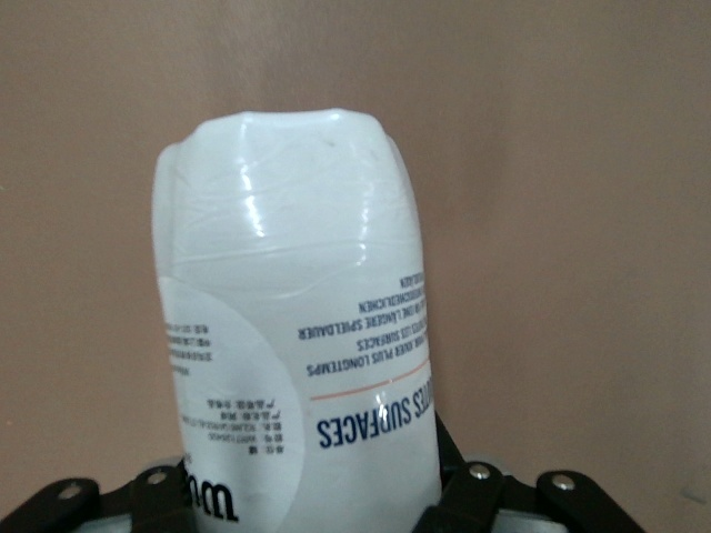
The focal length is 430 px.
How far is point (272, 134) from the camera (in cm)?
9.9
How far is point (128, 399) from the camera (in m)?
0.250
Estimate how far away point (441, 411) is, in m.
0.259
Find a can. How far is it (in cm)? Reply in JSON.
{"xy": [293, 323], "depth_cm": 9.4}
